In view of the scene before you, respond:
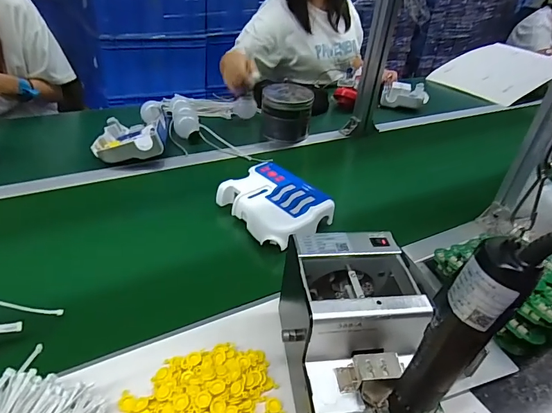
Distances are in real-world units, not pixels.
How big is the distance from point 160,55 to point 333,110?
1101 mm

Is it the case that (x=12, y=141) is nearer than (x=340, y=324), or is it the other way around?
(x=340, y=324)

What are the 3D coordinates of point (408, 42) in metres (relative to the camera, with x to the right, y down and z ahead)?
(0.853, -1.054, 2.484)

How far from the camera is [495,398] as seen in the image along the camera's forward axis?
46.2 cm

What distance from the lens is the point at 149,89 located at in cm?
194.9

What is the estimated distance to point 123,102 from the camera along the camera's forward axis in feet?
6.456

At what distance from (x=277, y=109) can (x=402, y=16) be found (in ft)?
6.194

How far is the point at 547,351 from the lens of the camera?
1.713ft

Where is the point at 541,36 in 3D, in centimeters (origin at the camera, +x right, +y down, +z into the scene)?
(121.1, -77.8, 176.6)

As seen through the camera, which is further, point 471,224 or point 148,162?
point 148,162

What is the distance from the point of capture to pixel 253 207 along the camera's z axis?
2.158ft

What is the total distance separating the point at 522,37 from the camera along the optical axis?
175.9cm

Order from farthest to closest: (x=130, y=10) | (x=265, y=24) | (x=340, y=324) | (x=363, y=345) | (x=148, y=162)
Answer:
1. (x=130, y=10)
2. (x=265, y=24)
3. (x=148, y=162)
4. (x=363, y=345)
5. (x=340, y=324)

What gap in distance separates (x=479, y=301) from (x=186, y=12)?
194.6cm

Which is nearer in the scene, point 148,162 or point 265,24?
point 148,162

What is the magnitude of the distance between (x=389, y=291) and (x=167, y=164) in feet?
1.945

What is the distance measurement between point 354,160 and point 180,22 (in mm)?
1276

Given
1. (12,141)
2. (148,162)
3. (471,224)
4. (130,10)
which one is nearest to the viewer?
(471,224)

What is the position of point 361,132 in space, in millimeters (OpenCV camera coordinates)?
(231, -201, 1041)

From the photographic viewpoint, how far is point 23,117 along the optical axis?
3.650ft

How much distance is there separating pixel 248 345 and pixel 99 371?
17.4cm

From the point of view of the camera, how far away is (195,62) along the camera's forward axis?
77.02 inches

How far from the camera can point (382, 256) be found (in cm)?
44.6
